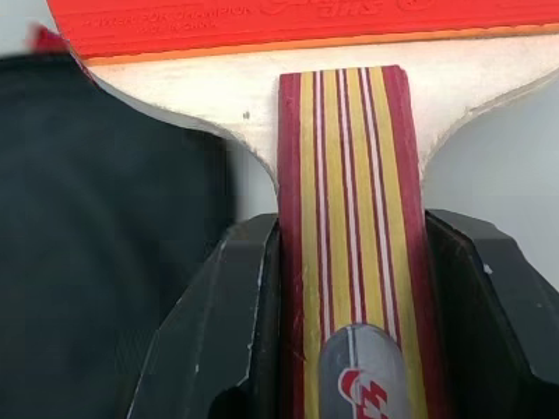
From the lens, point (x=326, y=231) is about 3.5 inches away.
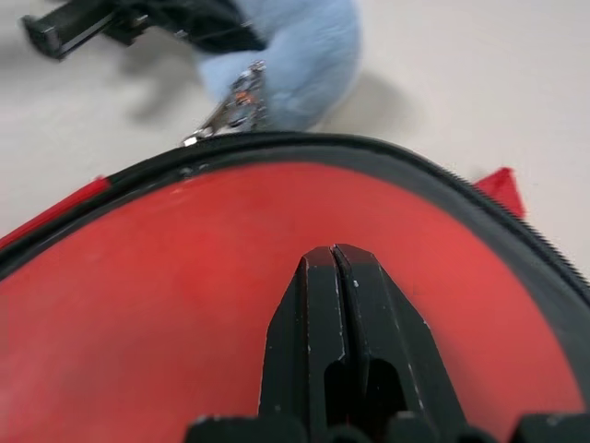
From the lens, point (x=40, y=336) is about 3.7 inches away.
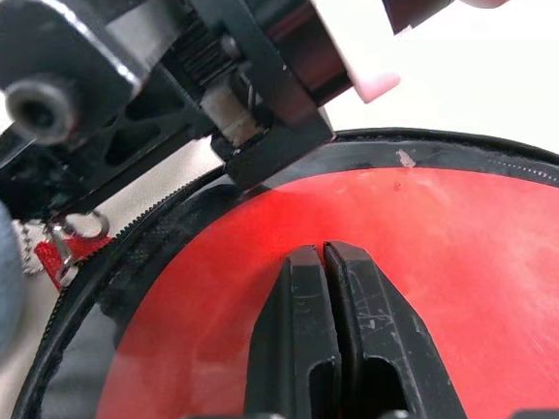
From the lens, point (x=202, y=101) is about 3.2 inches away.
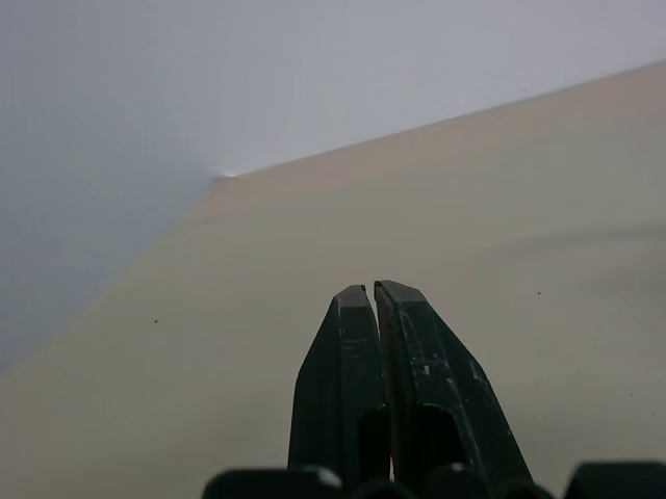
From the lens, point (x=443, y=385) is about 2.5 inches away.
